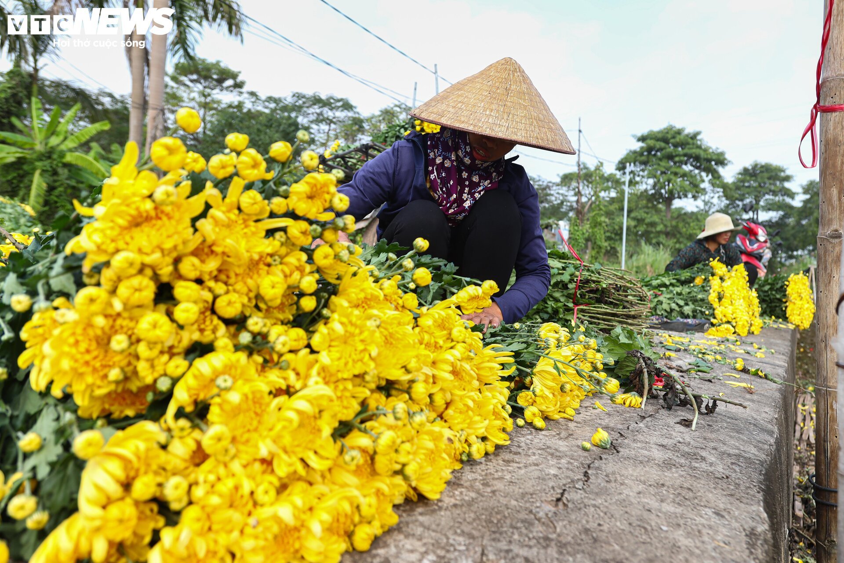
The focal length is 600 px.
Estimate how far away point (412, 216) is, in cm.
153.3
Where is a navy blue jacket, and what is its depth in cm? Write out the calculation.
Location: (410, 186)
Edge pixels: (365, 164), (550, 270)
Size in pixels = √((550 − 365)² + (270 − 164)²) = 213 px
Actual size ≈ 57.9 cm
Distance = focal length × actual size / size in pixels = 600 × 57.9 / 213 = 163.1 cm
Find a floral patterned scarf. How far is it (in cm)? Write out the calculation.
Location: (457, 173)
Edge pixels: (445, 127), (467, 213)
Size in pixels = √((467 − 445)² + (213 − 127)²) = 89 px
Actual size ≈ 24.1 cm
Distance = focal length × actual size / size in pixels = 600 × 24.1 / 89 = 162.5 cm
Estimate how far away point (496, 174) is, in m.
1.654
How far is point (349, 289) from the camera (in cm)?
91.0
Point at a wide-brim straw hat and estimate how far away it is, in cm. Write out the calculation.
Location: (498, 108)
Edge pixels: (434, 96), (570, 142)
Size in pixels = √((570 − 434)² + (142 − 96)²) = 144 px
Actual size ≈ 36.3 cm
Distance = focal length × actual size / size in pixels = 600 × 36.3 / 144 = 151.2 cm
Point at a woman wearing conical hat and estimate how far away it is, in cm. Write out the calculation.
Location: (471, 185)
Edge pixels: (463, 81), (478, 322)
Size in pixels = √((478 − 463)² + (322 − 81)²) = 241 px
Actual size ≈ 63.9 cm
Distance = focal length × actual size / size in pixels = 600 × 63.9 / 241 = 159.1 cm
